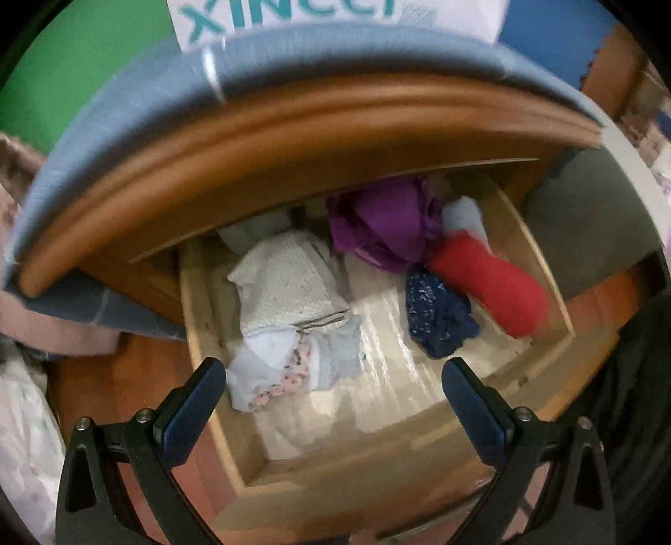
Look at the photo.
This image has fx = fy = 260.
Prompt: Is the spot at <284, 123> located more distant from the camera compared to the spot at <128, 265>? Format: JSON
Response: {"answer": false}

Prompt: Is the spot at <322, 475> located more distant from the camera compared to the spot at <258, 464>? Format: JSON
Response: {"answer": false}

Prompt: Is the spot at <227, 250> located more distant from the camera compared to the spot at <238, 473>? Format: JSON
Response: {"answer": true}

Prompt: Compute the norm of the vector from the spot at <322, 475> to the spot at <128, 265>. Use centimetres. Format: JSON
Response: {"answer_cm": 21.0}

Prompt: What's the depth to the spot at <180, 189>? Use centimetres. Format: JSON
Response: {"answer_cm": 7.4}

